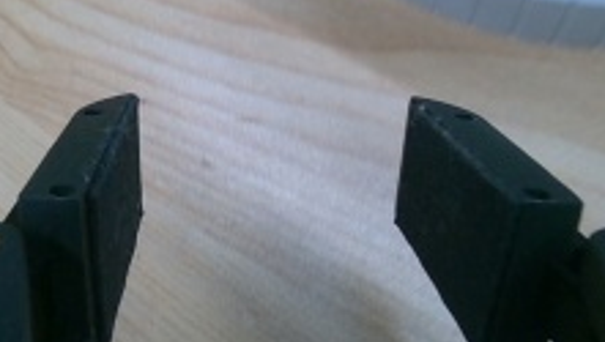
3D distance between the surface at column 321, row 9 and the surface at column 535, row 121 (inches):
2.4
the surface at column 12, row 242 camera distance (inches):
2.6
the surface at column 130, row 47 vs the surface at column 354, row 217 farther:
surface at column 130, row 47
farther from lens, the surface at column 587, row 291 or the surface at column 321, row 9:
surface at column 321, row 9
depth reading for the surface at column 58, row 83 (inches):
6.0
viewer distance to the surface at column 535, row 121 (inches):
5.9
